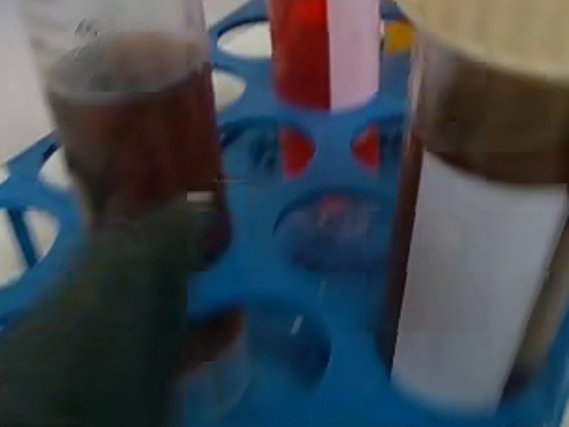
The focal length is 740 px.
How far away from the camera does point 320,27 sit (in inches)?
6.94

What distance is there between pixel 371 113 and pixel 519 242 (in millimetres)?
99

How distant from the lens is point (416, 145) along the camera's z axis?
3.66 inches

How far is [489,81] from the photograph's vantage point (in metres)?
0.078

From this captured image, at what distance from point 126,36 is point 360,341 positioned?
0.207 ft

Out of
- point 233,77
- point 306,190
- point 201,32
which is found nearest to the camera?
point 201,32

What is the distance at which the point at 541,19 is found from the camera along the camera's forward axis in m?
0.069

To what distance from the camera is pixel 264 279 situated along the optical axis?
0.463 ft

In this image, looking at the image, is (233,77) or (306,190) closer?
(306,190)

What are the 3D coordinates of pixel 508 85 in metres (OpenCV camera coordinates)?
(0.024, -0.014, 0.077)

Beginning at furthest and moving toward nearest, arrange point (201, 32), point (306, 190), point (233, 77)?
point (233, 77) → point (306, 190) → point (201, 32)

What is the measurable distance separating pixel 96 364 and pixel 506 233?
0.166 ft

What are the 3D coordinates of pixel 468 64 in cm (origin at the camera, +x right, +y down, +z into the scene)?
(2.0, -1.6, 7.8)

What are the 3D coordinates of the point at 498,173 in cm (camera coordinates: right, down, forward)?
(2.5, -0.5, 8.5)

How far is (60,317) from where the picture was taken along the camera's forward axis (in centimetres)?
7.5

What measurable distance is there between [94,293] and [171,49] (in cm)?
5.3

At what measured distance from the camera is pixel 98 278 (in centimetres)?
8.2

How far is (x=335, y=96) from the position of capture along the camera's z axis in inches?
7.36

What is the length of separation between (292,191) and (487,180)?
3.08 inches

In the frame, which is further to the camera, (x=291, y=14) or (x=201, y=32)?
(x=291, y=14)

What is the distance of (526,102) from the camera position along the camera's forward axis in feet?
0.254

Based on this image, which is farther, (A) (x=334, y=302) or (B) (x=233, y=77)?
(B) (x=233, y=77)
